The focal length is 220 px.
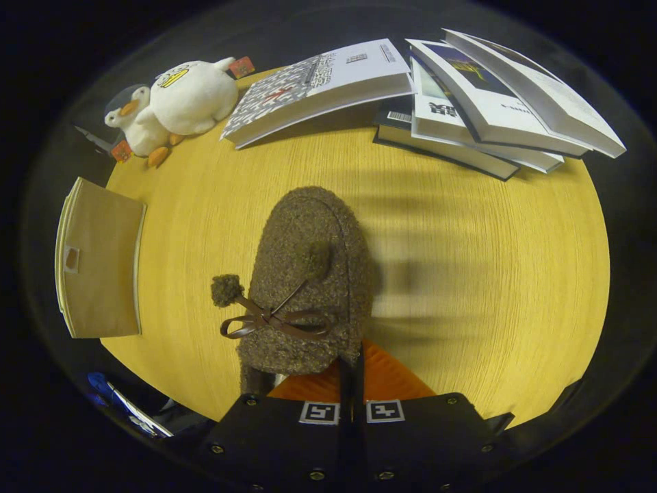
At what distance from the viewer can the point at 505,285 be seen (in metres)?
0.174

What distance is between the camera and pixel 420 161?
21.8 cm

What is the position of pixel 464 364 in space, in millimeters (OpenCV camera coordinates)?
(136, 139, 169)

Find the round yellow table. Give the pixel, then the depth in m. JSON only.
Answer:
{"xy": [490, 287], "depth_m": 0.179}

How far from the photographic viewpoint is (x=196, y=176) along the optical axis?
28.9 cm

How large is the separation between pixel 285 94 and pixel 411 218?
21.8 centimetres

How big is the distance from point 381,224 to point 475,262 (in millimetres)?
106

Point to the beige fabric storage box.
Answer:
[102,260]

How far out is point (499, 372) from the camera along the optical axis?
0.504 feet

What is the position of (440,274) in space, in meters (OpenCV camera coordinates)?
(0.106, 0.030, 0.194)

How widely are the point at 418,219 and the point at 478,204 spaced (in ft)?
0.236

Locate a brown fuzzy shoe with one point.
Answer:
(308, 281)

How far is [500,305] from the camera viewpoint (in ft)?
0.563

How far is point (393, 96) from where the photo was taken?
169 millimetres

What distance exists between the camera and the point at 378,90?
0.163 meters

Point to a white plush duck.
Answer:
(181, 103)

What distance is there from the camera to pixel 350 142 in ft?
0.789

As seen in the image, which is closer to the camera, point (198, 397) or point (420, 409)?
point (420, 409)

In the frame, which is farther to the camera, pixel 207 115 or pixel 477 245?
pixel 207 115

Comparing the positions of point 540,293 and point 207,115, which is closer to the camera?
point 540,293

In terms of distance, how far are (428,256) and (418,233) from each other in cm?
2.8
